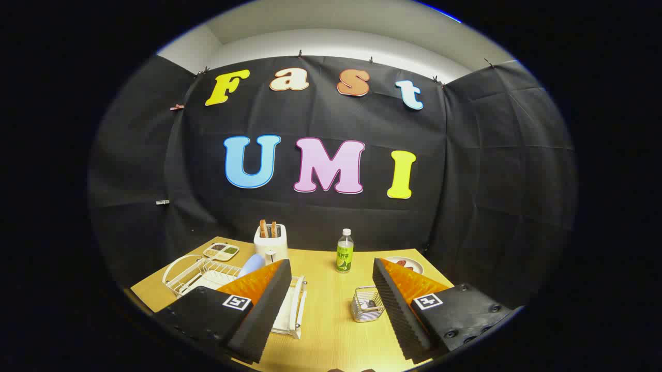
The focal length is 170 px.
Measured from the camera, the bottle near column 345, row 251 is 22.7 inches away.
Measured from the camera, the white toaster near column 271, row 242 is 21.1 inches away.
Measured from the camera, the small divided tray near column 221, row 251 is 23.8 inches away.
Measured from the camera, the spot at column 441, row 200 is 37.9 inches away.
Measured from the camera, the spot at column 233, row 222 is 30.9 inches away.
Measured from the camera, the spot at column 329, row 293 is 18.6 inches away.
